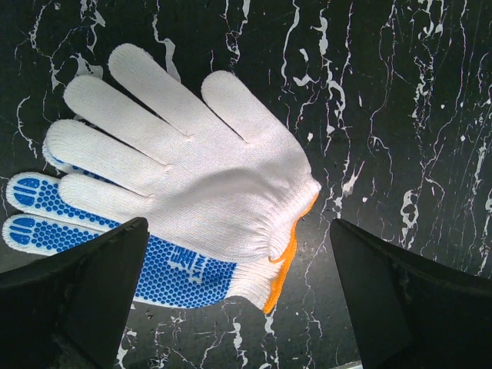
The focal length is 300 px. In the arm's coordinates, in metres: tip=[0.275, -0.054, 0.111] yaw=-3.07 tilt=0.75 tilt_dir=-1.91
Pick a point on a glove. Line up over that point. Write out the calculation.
Glove: at (216, 174)
Spot straight below the gripper: (203, 194)
Error right in the image ≈ 0.013 m
Error up in the image ≈ 0.011 m
Image right, in the arm's axes = (cos(yaw), sin(yaw)) = (cos(-3.07), sin(-3.07)) = (-0.997, -0.072)
Image up, in the arm's axes = (-sin(yaw), cos(yaw)) = (0.072, -0.997)
Move = error right × image right + error up × image up = 0.013 × (-0.997, -0.072) + 0.011 × (0.072, -0.997) = (-0.012, -0.012) m
New position = tip + move = (0.275, -0.054) + (-0.012, -0.012) = (0.263, -0.066) m
Distance to move = √((-0.012)² + (-0.012)²) = 0.017 m
Lined up to begin with (within 0.02 m)? 0.017 < 0.02, so yes
